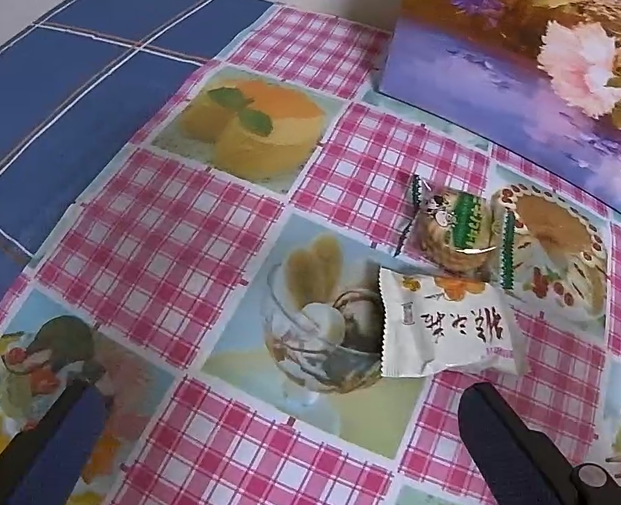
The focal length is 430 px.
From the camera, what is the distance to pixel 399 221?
0.275m

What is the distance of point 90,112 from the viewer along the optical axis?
31.0 cm

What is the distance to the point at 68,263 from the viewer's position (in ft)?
0.777

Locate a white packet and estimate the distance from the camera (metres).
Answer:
[447, 333], 0.218 metres

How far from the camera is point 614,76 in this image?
0.797 feet

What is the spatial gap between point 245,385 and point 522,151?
0.282m

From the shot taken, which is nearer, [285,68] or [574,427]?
[574,427]

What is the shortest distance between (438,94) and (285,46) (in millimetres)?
152

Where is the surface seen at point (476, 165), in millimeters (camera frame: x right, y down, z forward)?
(130, -67, 307)

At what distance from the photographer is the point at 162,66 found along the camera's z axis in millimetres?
346

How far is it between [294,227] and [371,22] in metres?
0.280

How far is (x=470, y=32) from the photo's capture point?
10.95 inches

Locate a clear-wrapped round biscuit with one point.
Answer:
(460, 229)

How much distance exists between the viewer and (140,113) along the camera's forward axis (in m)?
0.311

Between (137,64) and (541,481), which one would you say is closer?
(541,481)

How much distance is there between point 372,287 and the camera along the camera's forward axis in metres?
0.248

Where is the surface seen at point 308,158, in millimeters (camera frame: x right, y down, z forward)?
(-1, -67, 296)

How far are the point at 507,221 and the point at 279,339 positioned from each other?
17.2 cm

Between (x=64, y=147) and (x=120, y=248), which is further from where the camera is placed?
(x=64, y=147)
